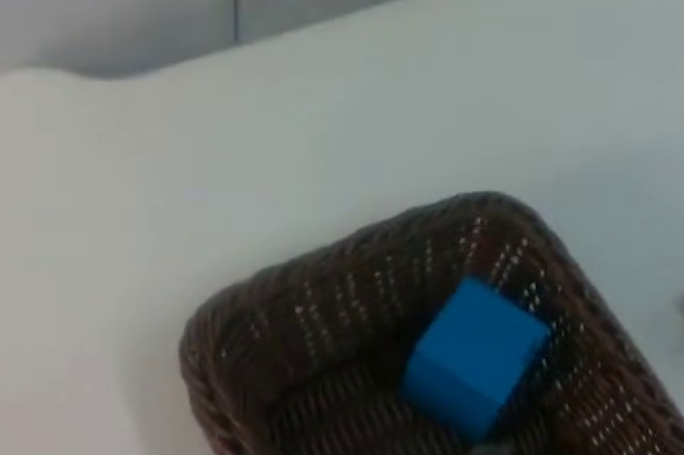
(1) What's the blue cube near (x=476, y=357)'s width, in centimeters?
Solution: 4.9cm
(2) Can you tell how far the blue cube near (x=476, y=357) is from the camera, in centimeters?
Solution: 43.3cm
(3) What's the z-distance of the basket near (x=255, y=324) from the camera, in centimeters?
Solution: 42.3cm
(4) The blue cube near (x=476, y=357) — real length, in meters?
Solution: 0.071m
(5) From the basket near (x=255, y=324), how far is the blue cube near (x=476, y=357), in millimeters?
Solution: 100mm
